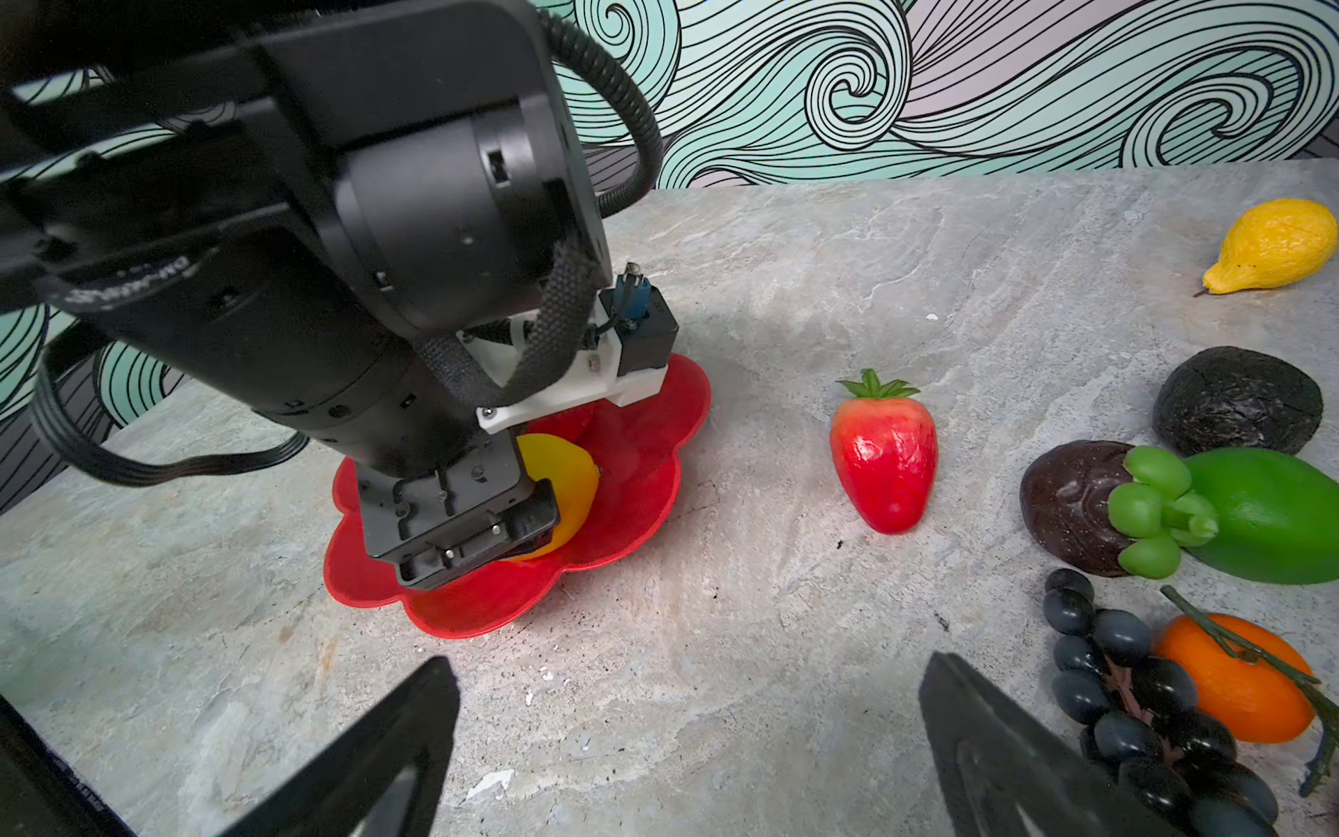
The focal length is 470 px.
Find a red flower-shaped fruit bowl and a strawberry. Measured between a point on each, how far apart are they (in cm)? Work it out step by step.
Red flower-shaped fruit bowl: pixel (637, 463), depth ≈ 33.5 cm
Strawberry: pixel (885, 463), depth ≈ 25.6 cm
Difference in the image plane ≈ 14.3 cm
Depth difference = 33.5 - 25.6 = 7.9 cm
Distance = √(difference in the image plane² + depth difference²) = √(14.3² + 7.9²) = 16.3 cm
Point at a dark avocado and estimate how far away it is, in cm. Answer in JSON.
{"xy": [1234, 403], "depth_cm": 22.8}
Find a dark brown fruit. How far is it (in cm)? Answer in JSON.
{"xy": [1068, 506], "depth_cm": 21.4}
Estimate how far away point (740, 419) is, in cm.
34.8
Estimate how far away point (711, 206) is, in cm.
60.3
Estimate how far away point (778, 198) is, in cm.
57.8
